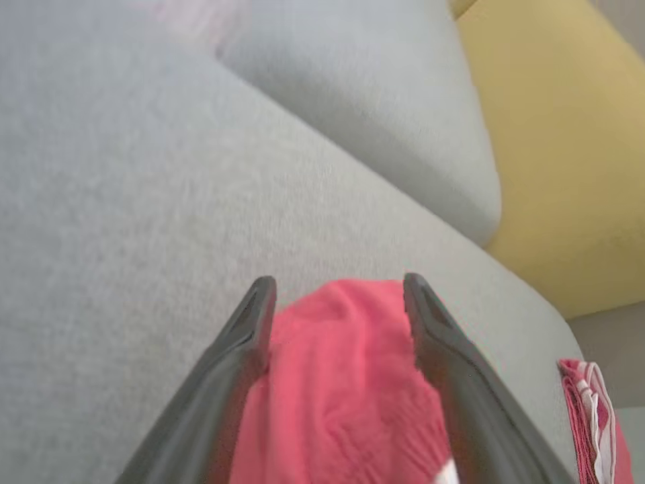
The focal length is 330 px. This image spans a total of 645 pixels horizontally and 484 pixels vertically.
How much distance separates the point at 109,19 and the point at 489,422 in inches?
11.21

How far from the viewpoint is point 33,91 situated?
0.157m

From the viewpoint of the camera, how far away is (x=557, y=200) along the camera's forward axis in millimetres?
632

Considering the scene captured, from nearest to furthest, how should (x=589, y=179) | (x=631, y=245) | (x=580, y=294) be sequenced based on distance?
(x=631, y=245) < (x=589, y=179) < (x=580, y=294)

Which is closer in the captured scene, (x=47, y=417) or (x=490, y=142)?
(x=47, y=417)

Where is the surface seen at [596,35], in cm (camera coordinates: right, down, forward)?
(67.3, -51.1, 76.1)

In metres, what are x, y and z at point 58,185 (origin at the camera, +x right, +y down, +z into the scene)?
(-0.114, -0.024, 0.145)

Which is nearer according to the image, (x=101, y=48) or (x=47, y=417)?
(x=47, y=417)

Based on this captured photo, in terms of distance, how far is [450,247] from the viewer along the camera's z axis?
350 millimetres

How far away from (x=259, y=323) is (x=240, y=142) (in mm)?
171

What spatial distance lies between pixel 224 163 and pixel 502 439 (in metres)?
0.197

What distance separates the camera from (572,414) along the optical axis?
35.7 cm

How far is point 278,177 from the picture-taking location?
0.756 ft

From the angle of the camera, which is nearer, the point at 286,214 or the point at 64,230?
the point at 64,230

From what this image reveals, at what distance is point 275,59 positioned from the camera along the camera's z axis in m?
0.433

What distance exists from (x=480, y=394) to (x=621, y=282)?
0.805m

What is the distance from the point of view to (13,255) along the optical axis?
0.408 feet

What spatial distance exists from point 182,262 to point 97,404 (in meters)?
0.067

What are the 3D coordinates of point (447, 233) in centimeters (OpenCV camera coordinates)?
(14.0, -0.9, 36.3)

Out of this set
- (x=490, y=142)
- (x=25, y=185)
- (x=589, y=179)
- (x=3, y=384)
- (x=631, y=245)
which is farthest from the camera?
(x=490, y=142)

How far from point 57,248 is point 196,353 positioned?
0.231 ft

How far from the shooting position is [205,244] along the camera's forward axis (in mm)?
172

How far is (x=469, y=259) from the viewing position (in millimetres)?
367
